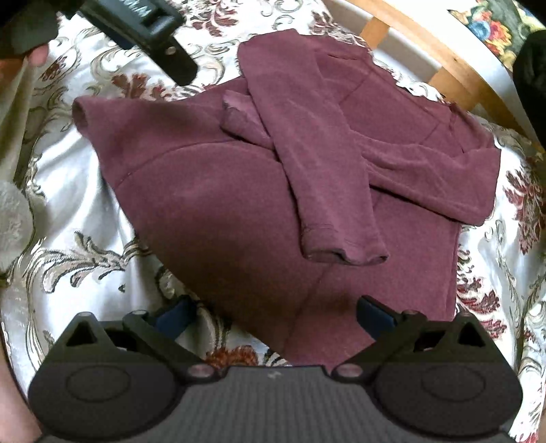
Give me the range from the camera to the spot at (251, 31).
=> 32.7cm
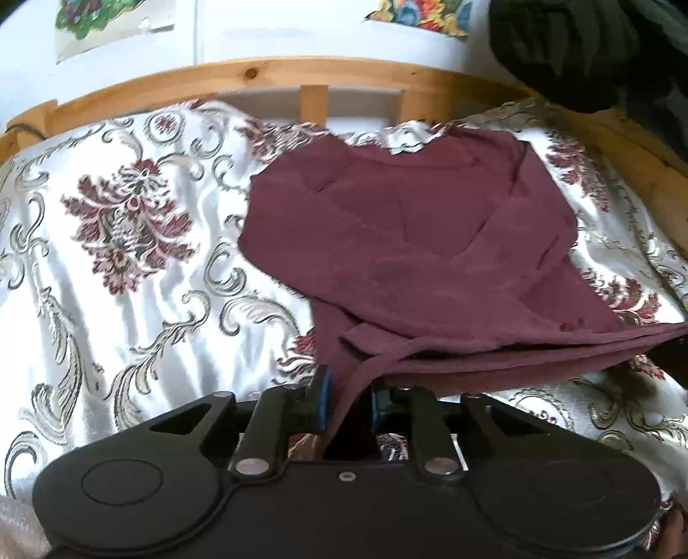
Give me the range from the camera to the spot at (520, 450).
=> 6.1cm
